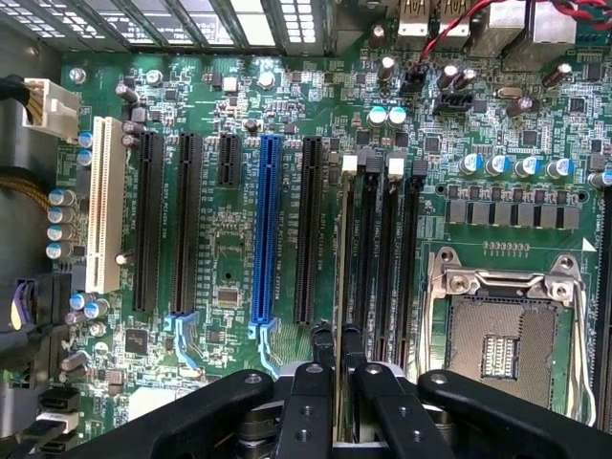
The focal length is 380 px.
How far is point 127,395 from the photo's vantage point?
197 millimetres

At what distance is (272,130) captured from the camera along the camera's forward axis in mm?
189

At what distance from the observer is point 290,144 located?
7.43 inches

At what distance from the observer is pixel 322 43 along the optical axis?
0.572ft

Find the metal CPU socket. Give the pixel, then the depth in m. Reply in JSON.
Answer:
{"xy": [502, 335], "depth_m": 0.179}

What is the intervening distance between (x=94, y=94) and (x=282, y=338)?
6.33 inches

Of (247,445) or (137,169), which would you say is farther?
(137,169)

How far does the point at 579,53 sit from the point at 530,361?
14.9cm

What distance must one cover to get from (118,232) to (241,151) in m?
0.075

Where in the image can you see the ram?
(341,268)

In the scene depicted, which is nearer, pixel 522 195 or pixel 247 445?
pixel 247 445

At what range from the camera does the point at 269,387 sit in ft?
0.331

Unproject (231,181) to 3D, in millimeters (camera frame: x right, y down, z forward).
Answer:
(-36, -26, 183)

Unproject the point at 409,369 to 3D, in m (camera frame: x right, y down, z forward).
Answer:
(0.051, 0.066, 0.183)

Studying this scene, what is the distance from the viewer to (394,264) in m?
0.182

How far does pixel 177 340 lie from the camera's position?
7.02 inches

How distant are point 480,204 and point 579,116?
6.5 centimetres

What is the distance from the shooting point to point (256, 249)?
183 mm
